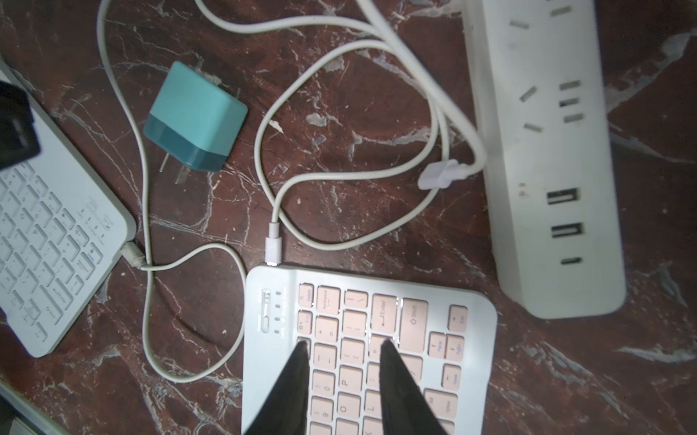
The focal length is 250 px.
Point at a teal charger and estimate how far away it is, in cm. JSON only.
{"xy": [194, 121], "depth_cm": 13.5}
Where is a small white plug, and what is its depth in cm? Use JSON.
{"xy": [432, 180], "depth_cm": 12.0}
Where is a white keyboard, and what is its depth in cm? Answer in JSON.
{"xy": [339, 311], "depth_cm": 15.1}
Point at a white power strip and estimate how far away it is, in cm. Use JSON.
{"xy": [533, 58], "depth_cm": 10.4}
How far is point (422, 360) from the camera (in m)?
0.14
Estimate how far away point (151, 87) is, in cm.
16.8
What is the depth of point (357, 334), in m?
0.15
